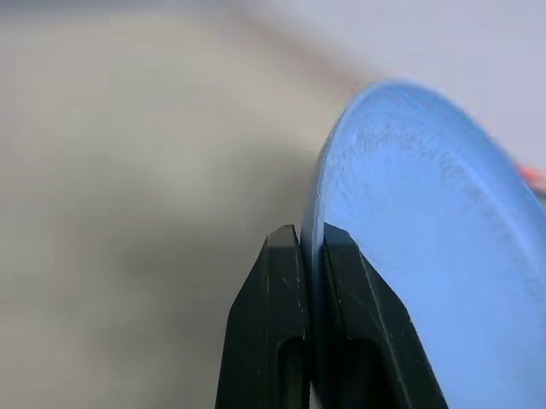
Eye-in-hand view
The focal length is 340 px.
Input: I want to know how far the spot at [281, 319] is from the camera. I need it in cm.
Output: 6.2 cm
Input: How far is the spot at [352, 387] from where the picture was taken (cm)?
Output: 6.3 cm
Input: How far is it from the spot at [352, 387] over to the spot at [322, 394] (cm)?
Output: 0.8 cm
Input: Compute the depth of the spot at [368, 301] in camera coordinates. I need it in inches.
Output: 2.6 in
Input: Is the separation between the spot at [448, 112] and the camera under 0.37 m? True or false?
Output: true
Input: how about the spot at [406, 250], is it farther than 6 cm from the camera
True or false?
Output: true
